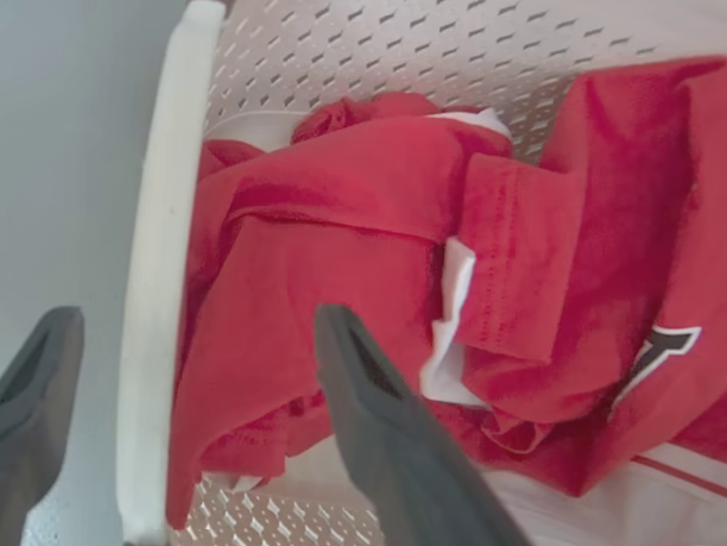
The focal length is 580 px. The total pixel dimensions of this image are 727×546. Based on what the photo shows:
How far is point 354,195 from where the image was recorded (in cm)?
20.1

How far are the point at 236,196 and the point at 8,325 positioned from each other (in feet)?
0.45

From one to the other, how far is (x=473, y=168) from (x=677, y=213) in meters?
0.08

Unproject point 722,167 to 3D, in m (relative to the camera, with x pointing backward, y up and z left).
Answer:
(-0.238, 0.038, -0.124)

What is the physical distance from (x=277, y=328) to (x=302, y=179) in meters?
0.05

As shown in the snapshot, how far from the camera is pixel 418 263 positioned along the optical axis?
0.22 m

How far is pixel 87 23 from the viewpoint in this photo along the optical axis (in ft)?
0.83

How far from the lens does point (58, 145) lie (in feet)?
0.82

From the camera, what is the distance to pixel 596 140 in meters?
0.25

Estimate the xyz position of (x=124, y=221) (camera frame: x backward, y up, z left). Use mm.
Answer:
(-261, 24, 115)

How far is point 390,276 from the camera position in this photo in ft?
0.70

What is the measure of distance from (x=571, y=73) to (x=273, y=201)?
0.428ft

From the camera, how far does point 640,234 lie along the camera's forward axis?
253 mm

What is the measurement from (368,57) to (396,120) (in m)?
0.03

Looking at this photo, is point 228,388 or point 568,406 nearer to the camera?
point 228,388

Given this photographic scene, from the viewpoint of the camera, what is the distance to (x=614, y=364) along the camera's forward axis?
249 mm

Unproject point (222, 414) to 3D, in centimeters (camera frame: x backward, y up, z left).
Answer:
(-17.6, -4.4, 4.3)

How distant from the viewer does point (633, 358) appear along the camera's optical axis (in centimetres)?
25.1

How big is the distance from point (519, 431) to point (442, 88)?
14.1 cm
